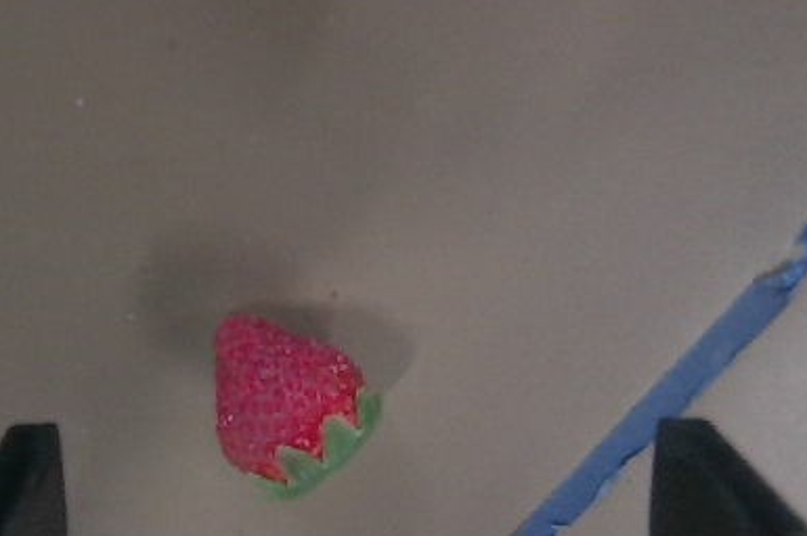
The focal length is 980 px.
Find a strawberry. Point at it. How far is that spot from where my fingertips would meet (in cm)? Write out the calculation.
Where the fingertips would meet: pixel (353, 446), depth ≈ 15.9 cm
Strawberry: pixel (296, 411), depth ≈ 18.2 cm
Forward = object depth − fingertip depth = 18.2 − 15.9 = 2.3 cm
Right of the fingertips ≈ -0.9 cm
Down from the fingertips ≈ -0.1 cm
Distance = √(forward² + right² + down²) = √(2.3² + (-0.9)² + (-0.1)²) = 2.5 cm
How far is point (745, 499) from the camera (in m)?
0.12
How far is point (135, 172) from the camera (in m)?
0.19
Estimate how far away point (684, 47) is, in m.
0.17
